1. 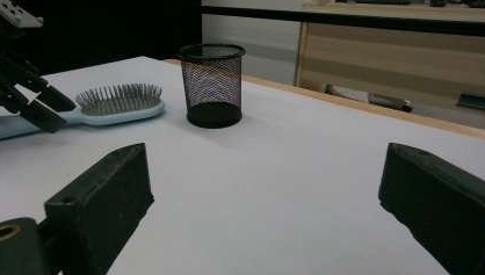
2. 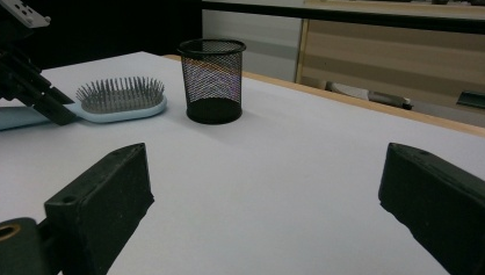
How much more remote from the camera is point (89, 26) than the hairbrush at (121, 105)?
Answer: 98.2 centimeters
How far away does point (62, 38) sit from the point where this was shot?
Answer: 125.4 centimeters
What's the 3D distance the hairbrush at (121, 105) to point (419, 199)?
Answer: 35.5 centimeters
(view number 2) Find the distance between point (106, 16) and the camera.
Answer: 137.5 centimeters
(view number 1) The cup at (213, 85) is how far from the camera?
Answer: 31.8 centimeters
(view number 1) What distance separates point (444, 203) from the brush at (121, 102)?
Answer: 38.2 centimeters
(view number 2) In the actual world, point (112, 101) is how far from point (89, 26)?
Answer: 128.7 centimeters
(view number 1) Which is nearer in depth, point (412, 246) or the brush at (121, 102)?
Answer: point (412, 246)
